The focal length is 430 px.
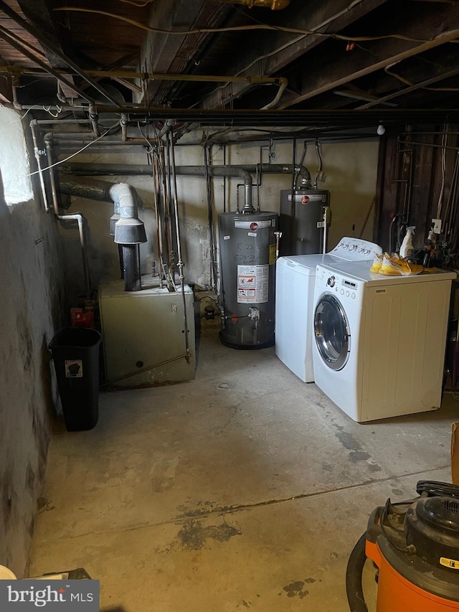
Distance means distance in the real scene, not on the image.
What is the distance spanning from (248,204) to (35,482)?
2.88 meters

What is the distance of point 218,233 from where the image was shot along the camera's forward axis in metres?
4.30

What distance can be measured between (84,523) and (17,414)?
655 mm

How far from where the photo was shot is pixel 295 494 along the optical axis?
2.26 m

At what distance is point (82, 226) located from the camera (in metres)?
3.89

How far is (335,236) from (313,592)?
3.67 metres

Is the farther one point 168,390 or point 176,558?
point 168,390

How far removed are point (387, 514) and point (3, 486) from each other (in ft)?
4.47

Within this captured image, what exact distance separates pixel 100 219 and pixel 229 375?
78.0 inches

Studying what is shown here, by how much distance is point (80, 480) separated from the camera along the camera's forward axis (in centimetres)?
240

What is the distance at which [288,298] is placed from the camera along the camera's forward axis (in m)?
3.60

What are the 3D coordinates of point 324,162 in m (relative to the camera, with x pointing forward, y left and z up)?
(4.50, -1.00, 1.51)

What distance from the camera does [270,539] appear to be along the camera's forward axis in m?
1.97

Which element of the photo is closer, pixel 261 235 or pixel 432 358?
pixel 432 358

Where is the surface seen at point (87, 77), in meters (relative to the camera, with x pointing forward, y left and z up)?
(1.81, 0.60, 0.97)

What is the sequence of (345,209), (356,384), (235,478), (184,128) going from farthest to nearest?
(345,209), (184,128), (356,384), (235,478)

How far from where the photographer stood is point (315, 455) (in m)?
2.58

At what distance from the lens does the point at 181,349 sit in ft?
11.6

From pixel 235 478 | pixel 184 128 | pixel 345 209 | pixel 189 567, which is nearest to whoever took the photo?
pixel 189 567

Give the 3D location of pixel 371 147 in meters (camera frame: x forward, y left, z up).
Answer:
(4.48, -1.49, 1.65)

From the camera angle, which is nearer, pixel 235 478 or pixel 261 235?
pixel 235 478

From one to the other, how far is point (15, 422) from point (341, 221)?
3.84 meters

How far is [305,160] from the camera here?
4473mm
